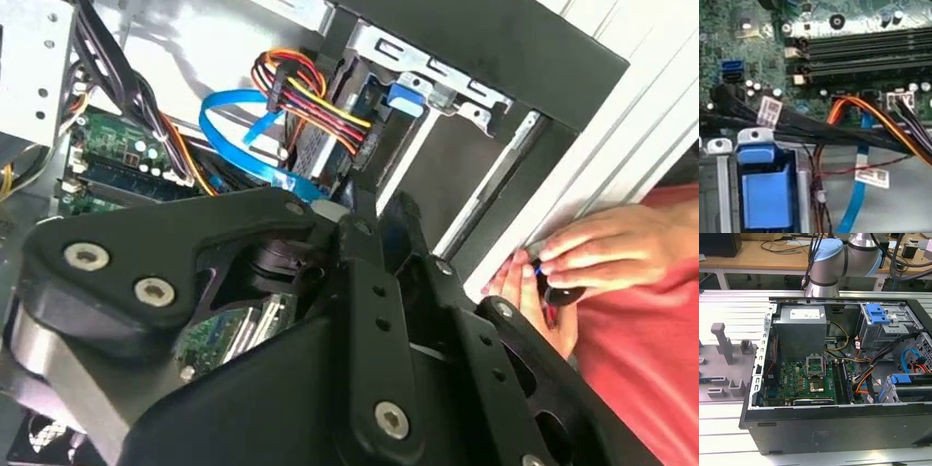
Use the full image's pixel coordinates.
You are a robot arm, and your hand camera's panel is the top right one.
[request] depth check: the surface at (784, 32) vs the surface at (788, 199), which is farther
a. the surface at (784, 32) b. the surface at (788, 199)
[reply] a.
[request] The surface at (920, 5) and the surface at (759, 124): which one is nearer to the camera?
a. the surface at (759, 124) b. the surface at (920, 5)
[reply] a.
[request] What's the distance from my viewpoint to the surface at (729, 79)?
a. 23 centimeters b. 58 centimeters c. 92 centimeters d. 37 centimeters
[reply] d.
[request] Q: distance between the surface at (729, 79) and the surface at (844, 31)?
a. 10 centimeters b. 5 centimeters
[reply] a.
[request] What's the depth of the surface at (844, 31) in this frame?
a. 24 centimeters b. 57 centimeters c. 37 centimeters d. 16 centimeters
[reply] c.
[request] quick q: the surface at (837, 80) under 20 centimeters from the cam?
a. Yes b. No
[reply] b.
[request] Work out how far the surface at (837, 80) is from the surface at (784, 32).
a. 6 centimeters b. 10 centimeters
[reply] a.
